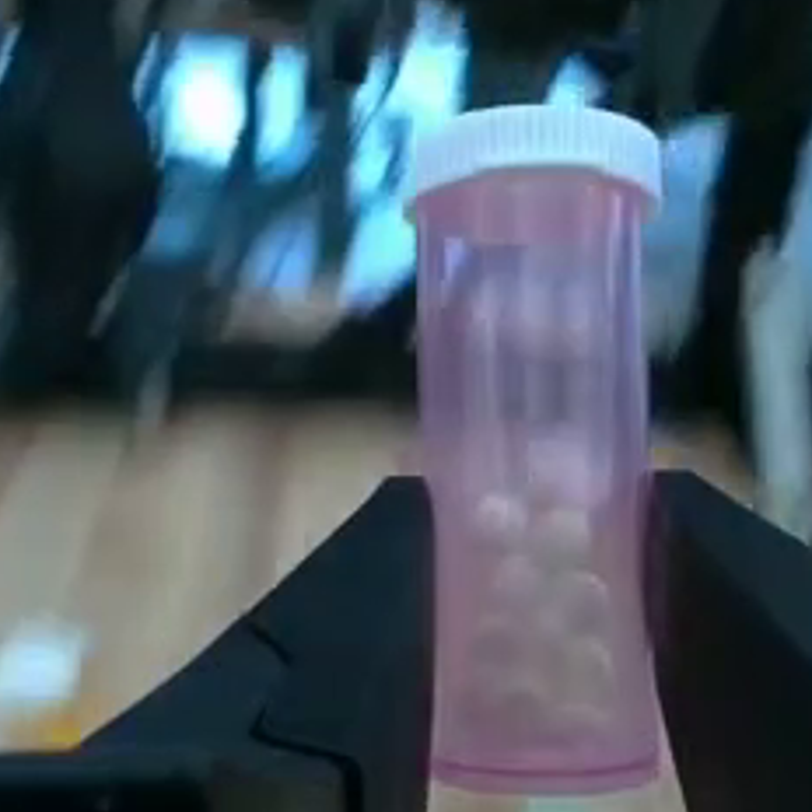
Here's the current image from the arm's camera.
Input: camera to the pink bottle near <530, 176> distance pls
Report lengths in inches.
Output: approx. 4.1 inches
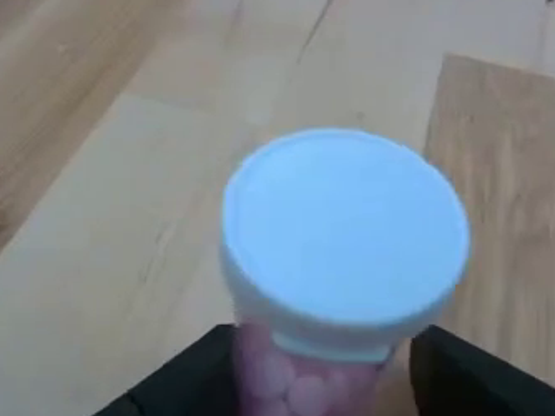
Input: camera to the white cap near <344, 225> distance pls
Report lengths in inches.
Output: approx. 2.2 inches
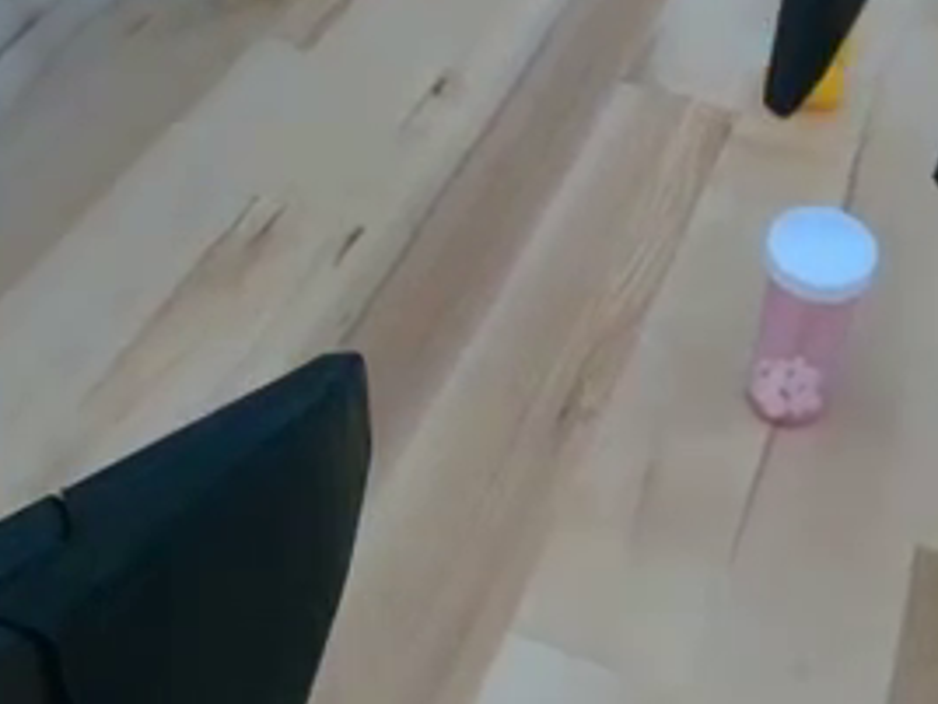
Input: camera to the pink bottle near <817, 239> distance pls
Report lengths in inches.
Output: approx. 10.8 inches
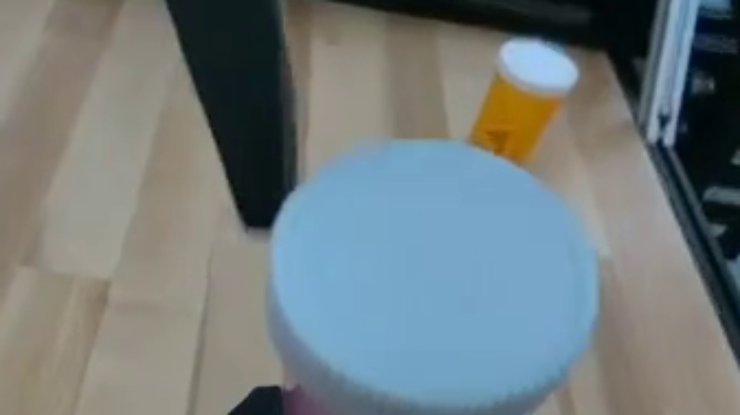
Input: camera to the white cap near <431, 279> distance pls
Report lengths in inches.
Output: approx. 2.2 inches
